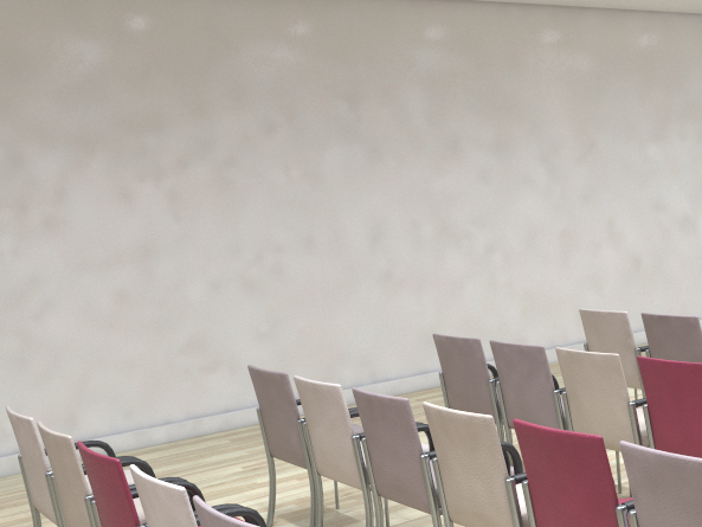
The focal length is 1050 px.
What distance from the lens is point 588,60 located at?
10.5 m

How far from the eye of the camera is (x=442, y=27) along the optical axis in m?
9.51

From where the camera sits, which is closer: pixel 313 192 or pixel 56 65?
pixel 56 65

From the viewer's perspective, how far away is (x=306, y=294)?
8817mm

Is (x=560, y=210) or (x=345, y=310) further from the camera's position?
(x=560, y=210)

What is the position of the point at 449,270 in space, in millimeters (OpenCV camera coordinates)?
(900, 64, 9583)

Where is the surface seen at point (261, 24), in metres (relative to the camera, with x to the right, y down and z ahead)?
(-0.73, -1.95, 8.56)

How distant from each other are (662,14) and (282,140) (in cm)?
488

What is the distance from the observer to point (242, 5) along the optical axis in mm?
8476

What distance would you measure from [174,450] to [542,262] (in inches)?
163

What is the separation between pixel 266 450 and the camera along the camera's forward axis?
578 centimetres

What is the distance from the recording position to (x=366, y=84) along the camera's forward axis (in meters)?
9.09

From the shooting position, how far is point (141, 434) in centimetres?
804

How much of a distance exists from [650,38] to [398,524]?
23.5ft

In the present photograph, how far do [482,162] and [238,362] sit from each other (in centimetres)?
302

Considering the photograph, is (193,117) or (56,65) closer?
(56,65)

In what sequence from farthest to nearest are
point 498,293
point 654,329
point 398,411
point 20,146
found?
point 498,293
point 20,146
point 654,329
point 398,411

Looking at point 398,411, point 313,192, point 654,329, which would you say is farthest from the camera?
point 313,192

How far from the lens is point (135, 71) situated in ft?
26.3

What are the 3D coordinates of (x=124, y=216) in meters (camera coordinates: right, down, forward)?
(-1.69, -0.36, 8.01)

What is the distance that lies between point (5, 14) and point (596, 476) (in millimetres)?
5740

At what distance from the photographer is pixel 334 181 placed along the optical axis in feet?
29.3

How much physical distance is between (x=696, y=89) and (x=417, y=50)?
12.4 ft
